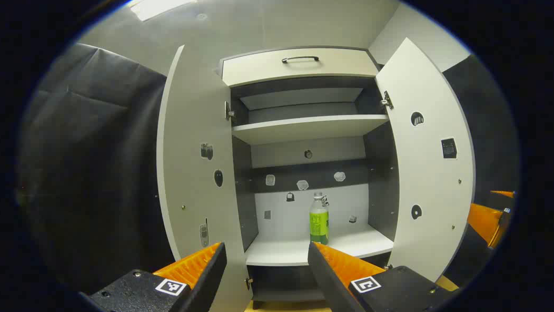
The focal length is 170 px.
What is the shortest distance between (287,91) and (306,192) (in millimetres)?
445

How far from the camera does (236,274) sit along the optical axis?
314 mm

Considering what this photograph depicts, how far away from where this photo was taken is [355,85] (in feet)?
1.630

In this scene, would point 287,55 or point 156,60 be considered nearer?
point 287,55

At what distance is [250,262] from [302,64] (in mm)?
695

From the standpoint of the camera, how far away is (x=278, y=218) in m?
0.649

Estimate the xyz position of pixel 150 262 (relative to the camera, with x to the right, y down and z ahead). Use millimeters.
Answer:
(-533, 497, 416)

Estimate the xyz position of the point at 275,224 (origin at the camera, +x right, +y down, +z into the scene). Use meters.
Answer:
(-0.002, 0.320, 0.646)

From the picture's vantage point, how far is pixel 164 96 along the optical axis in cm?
19.6

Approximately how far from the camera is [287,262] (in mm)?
386

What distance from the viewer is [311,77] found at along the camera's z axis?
1.500 feet

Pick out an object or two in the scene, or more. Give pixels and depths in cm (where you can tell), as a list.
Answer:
- dark handle [300,59]: 45.7 cm
- clear bottle [319,218]

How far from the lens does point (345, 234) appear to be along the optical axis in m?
0.544

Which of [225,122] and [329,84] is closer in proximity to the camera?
[225,122]

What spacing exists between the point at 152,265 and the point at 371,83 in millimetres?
1180

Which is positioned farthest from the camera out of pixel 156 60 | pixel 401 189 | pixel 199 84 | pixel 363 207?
pixel 156 60

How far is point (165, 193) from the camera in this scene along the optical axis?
17.3 cm

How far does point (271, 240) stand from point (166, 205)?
19.90 inches
